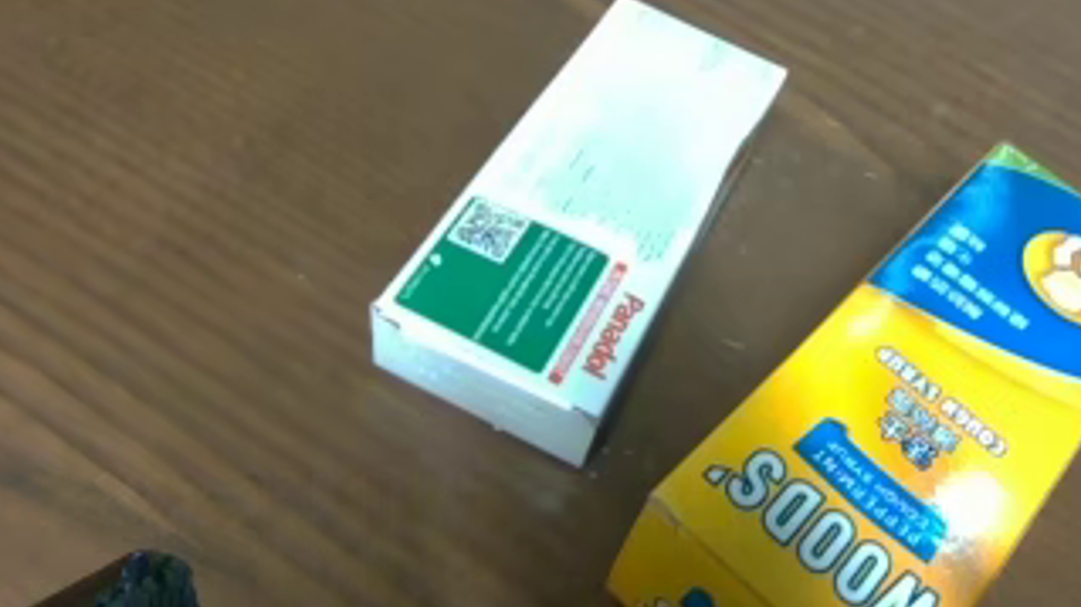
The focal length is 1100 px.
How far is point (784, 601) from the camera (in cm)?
18.8
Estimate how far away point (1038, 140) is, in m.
0.348
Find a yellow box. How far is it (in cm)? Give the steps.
Location: (831, 530)
Edges: (805, 345), (1015, 542)
Size in pixels = √((1015 - 805)² + (542 - 345)²) = 288 px
Real size ≈ 5.4 cm
Depth = focal length × real size / size in pixels = 1100 × 5.4 / 288 = 20.6 cm
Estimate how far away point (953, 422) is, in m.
0.218
